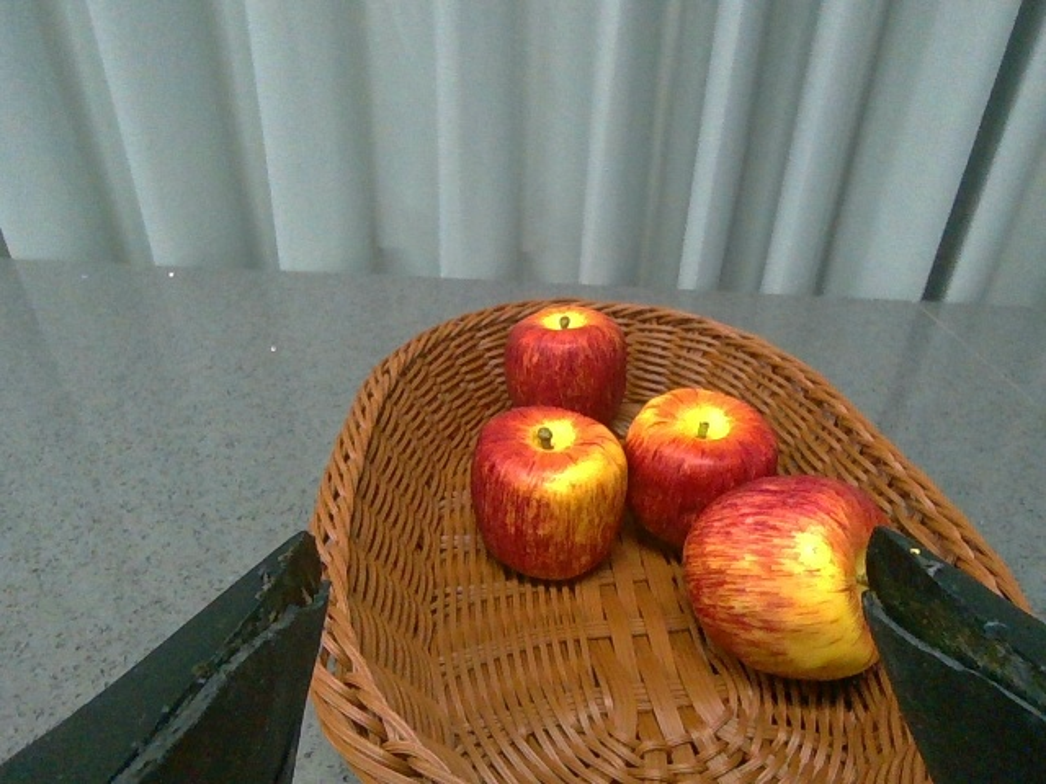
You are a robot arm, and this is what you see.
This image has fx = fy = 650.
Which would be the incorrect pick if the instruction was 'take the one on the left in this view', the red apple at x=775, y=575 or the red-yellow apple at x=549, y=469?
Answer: the red apple
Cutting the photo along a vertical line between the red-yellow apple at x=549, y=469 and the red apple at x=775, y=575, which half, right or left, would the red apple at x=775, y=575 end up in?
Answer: right
